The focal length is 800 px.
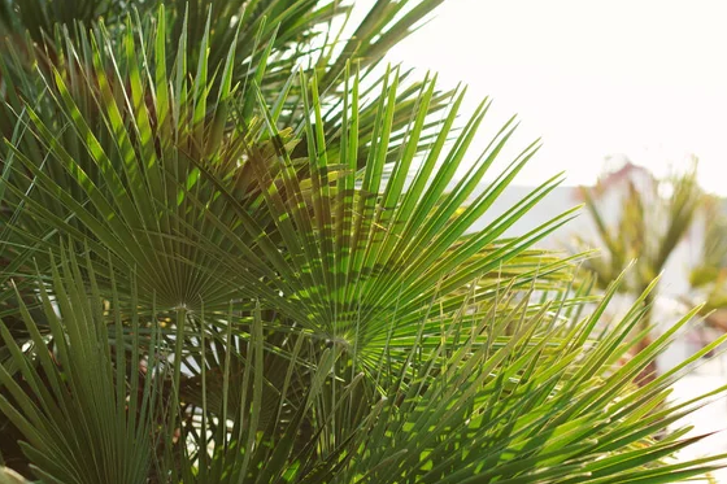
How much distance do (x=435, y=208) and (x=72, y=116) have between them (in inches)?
13.9

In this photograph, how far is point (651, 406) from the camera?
0.62 meters

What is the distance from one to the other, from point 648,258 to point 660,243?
0.08m

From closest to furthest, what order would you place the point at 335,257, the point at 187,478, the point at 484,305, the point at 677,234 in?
the point at 187,478 < the point at 335,257 < the point at 484,305 < the point at 677,234

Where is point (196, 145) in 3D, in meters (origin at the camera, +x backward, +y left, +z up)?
(-0.72, 0.15, 0.09)

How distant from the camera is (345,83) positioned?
2.35ft

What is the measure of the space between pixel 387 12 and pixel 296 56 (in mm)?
151

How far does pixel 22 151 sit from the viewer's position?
2.69ft

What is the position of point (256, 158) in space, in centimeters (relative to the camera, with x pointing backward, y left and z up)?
(-68, 9, 7)

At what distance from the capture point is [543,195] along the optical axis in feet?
2.37

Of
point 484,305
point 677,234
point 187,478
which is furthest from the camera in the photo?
point 677,234

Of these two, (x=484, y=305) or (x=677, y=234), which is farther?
(x=677, y=234)

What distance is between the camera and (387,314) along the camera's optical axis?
72 cm

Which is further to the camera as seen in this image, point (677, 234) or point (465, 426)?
point (677, 234)

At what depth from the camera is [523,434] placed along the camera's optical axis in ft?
1.86

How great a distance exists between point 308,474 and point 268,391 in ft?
1.44

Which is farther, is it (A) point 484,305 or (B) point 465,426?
(A) point 484,305

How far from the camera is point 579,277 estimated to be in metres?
3.57

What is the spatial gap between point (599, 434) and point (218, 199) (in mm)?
396

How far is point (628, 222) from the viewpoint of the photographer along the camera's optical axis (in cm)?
337

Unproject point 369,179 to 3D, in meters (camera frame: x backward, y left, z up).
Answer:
(-0.70, -0.01, 0.05)

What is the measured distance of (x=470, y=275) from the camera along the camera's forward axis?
0.76 metres

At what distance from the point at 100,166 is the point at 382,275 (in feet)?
0.85
